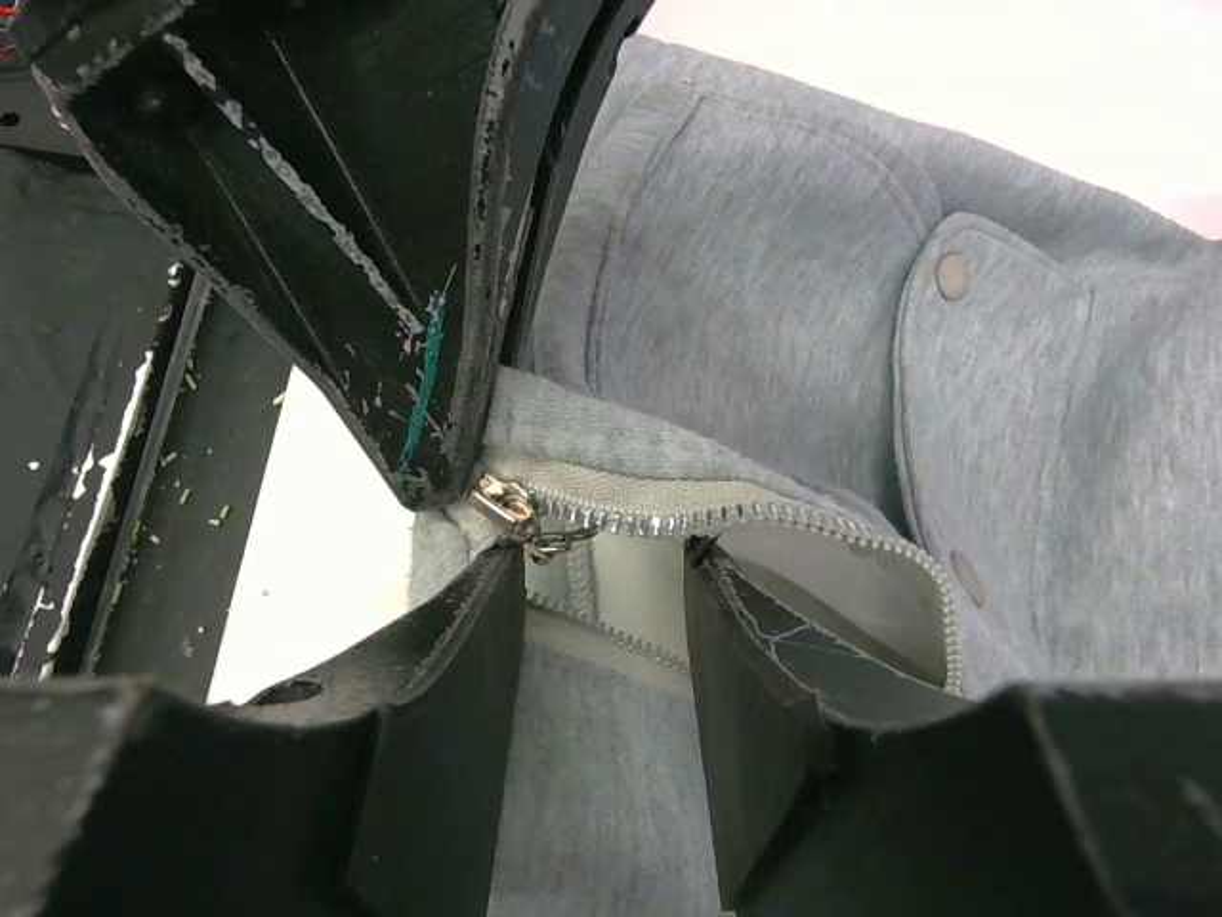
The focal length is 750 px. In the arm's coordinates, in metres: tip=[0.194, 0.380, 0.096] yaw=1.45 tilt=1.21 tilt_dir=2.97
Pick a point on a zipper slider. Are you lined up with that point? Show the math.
Zipper slider: at (501, 497)
Where the gripper would land if lowered straight down: (602, 545)
Error right in the image ≈ -0.021 m
Error up in the image ≈ 0.005 m
Image right, in the arm's axes = (cos(yaw), sin(yaw)) = (cos(1.45), sin(1.45)) = (0.121, 0.993)
Image up, in the arm's axes = (-sin(yaw), cos(yaw)) = (-0.993, 0.121)
Move = error right × image right + error up × image up = -0.021 × (0.121, 0.993) + 0.005 × (-0.993, 0.121) = (-0.008, -0.020) m
Goal = tip + move = (0.194, 0.380) + (-0.008, -0.020) = (0.186, 0.360) m
Distance to move = √((-0.008)² + (-0.020)²) = 0.022 m
Lined up (within 0.02 m)? 0.022 ≥ 0.02, so no
